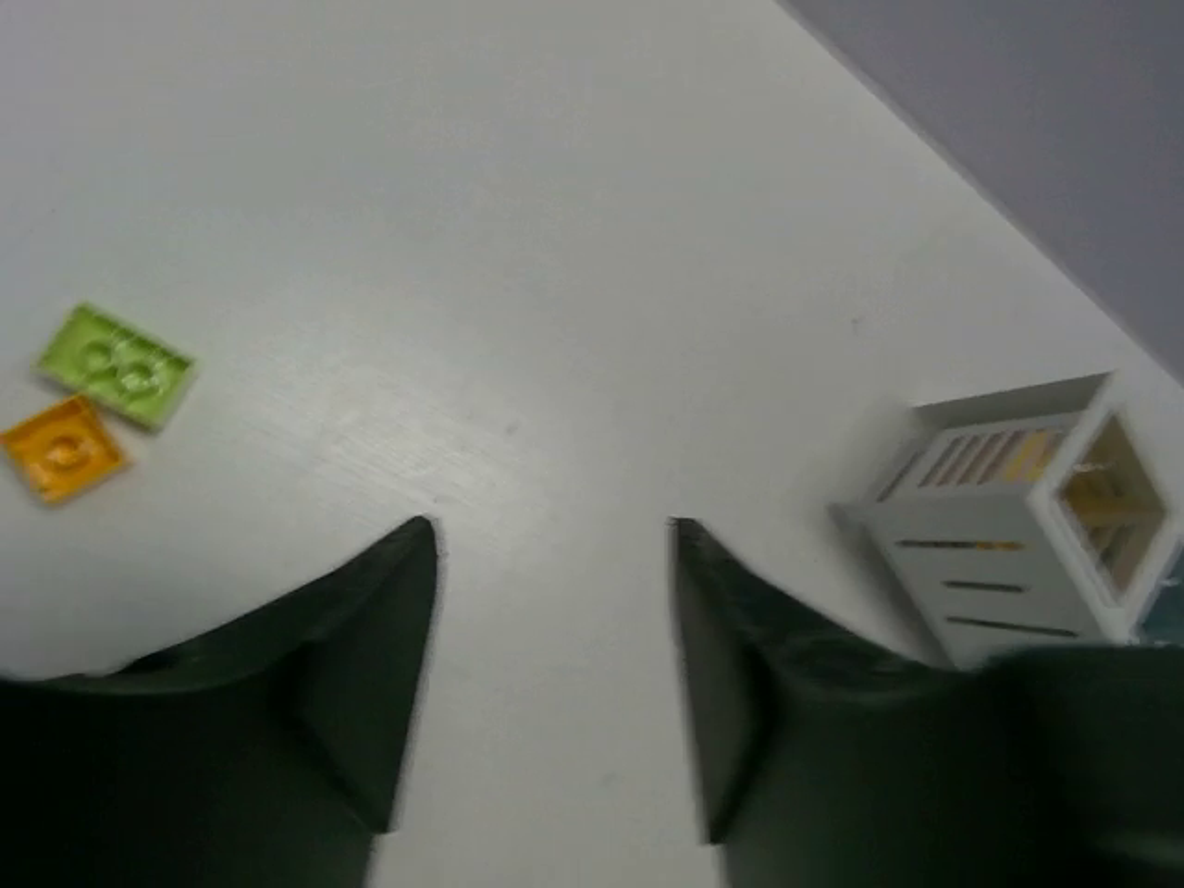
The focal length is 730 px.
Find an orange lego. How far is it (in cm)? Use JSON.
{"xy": [63, 448], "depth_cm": 28.5}
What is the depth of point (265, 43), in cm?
34.3
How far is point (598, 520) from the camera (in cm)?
39.4
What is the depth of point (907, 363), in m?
0.51
